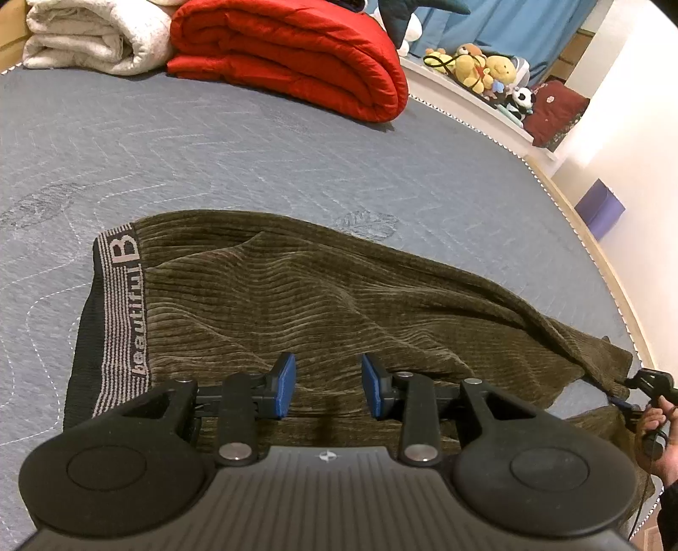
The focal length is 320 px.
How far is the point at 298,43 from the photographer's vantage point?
540mm

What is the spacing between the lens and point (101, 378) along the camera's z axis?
6.94 inches

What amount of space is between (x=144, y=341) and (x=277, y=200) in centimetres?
26.7

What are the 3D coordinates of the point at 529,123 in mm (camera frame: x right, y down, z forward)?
(979, -780, 1168)

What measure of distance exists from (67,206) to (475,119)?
1452 millimetres

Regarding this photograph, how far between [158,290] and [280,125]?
1.516 ft

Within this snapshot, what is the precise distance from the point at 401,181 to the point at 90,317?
0.560 metres

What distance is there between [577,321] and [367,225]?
0.530 m

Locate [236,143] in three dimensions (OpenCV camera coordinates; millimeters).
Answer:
(-156, -231, 470)

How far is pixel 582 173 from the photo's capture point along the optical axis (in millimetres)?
1130

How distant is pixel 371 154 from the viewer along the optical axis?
0.616 m

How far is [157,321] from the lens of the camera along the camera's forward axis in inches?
8.65

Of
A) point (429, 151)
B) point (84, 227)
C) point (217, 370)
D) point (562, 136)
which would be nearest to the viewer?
point (217, 370)

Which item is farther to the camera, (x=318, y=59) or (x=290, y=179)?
(x=318, y=59)

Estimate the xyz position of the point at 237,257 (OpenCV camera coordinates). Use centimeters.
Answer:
(-8.5, -2.3, 28.2)

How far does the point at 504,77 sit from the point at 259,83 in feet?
3.937

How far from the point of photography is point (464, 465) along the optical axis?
0.052m

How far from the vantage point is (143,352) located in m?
0.204

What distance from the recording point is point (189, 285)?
0.244m

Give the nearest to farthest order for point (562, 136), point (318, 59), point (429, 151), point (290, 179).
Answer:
point (290, 179) < point (318, 59) < point (429, 151) < point (562, 136)

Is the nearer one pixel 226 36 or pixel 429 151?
pixel 226 36

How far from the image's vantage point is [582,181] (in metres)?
1.125

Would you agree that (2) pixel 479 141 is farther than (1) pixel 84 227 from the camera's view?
Yes
